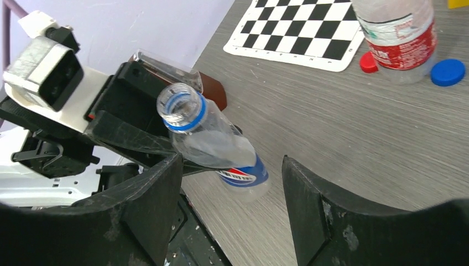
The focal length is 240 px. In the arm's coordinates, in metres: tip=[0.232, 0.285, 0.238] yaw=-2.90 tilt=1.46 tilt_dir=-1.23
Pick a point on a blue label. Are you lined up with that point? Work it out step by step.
Blue label: at (246, 177)
Spot straight below the gripper: (346, 218)
Error right in the picture ≈ -0.038 m
Error up in the picture ≈ 0.018 m
Picture right, in the arm's axes = (cos(yaw), sin(yaw)) = (cos(-2.90), sin(-2.90)) = (-0.971, -0.239)
Picture up, in the arm's axes = (-sin(yaw), cos(yaw)) = (0.239, -0.971)
Move = error right × picture right + error up × picture up = -0.038 × (-0.971, -0.239) + 0.018 × (0.239, -0.971) = (0.041, -0.008) m
Goal = tip + move = (0.232, 0.285) + (0.041, -0.008) = (0.273, 0.277) m
Length of the move = √(0.041² + (-0.008)²) = 0.042 m
Lined up (within 0.02 m)? 0.042 ≥ 0.02, so no
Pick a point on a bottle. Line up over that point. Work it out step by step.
Bottle: at (396, 21)
Spot straight below the gripper: (346, 218)
Error right in the picture ≈ 0.117 m
Error up in the picture ≈ 0.136 m
Picture right, in the arm's axes = (cos(yaw), sin(yaw)) = (cos(-2.90), sin(-2.90)) = (-0.971, -0.239)
Picture up, in the arm's axes = (-sin(yaw), cos(yaw)) = (0.239, -0.971)
Move = error right × picture right + error up × picture up = 0.117 × (-0.971, -0.239) + 0.136 × (0.239, -0.971) = (-0.081, -0.160) m
Goal = tip + move = (0.232, 0.285) + (-0.081, -0.160) = (0.151, 0.125) m
Length of the move = √((-0.081)² + (-0.160)²) = 0.179 m
Lined up before moving (within 0.02 m)? 0.179 ≥ 0.02, so no
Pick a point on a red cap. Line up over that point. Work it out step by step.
Red cap: at (368, 66)
Spot straight below the gripper: (346, 218)
Error right in the picture ≈ 0.082 m
Error up in the picture ≈ 0.194 m
Picture right, in the arm's axes = (cos(yaw), sin(yaw)) = (cos(-2.90), sin(-2.90)) = (-0.971, -0.239)
Picture up, in the arm's axes = (-sin(yaw), cos(yaw)) = (0.239, -0.971)
Move = error right × picture right + error up × picture up = 0.082 × (-0.971, -0.239) + 0.194 × (0.239, -0.971) = (-0.033, -0.208) m
Goal = tip + move = (0.232, 0.285) + (-0.033, -0.208) = (0.199, 0.077) m
Length of the move = √((-0.033)² + (-0.208)²) = 0.211 m
Lined up before moving (within 0.02 m)? 0.211 ≥ 0.02, so no
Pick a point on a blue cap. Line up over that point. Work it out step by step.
Blue cap: at (448, 70)
Spot straight below the gripper: (346, 218)
Error right in the picture ≈ 0.153 m
Error up in the picture ≈ 0.140 m
Picture right, in the arm's axes = (cos(yaw), sin(yaw)) = (cos(-2.90), sin(-2.90)) = (-0.971, -0.239)
Picture up, in the arm's axes = (-sin(yaw), cos(yaw)) = (0.239, -0.971)
Move = error right × picture right + error up × picture up = 0.153 × (-0.971, -0.239) + 0.140 × (0.239, -0.971) = (-0.115, -0.173) m
Goal = tip + move = (0.232, 0.285) + (-0.115, -0.173) = (0.117, 0.112) m
Length of the move = √((-0.115)² + (-0.173)²) = 0.208 m
Lined up before moving (within 0.02 m)? 0.208 ≥ 0.02, so no
